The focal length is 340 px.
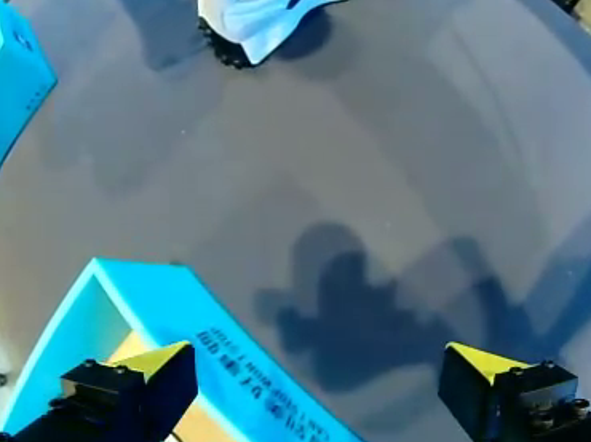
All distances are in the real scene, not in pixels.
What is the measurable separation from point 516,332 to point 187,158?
404 mm

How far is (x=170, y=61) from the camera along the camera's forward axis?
392 mm

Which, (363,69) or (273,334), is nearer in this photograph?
(273,334)

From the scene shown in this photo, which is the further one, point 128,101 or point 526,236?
point 128,101

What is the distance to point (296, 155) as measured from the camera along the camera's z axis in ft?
1.13

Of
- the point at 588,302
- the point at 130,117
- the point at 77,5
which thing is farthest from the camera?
the point at 77,5

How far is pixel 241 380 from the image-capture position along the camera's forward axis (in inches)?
9.26

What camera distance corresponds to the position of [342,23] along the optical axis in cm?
36.4

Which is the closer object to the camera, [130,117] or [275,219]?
[275,219]

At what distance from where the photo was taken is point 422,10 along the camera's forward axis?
1.158ft

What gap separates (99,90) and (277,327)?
407mm

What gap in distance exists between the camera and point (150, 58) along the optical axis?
15.72 inches

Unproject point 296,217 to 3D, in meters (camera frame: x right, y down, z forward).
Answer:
(0.001, -0.003, 0.334)

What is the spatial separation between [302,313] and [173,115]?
27.2 centimetres

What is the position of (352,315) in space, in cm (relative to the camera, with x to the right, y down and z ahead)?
(5.3, 9.0, 31.2)

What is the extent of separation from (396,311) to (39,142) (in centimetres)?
56.1

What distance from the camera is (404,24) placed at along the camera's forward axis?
35.3 cm

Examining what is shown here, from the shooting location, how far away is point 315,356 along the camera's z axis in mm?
310

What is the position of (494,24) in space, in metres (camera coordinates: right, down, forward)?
(0.259, -0.264, 0.336)

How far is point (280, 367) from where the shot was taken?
12.25 inches

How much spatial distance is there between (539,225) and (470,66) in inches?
7.98

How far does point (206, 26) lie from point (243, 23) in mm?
44

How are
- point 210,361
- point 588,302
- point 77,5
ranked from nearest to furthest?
point 210,361 < point 588,302 < point 77,5
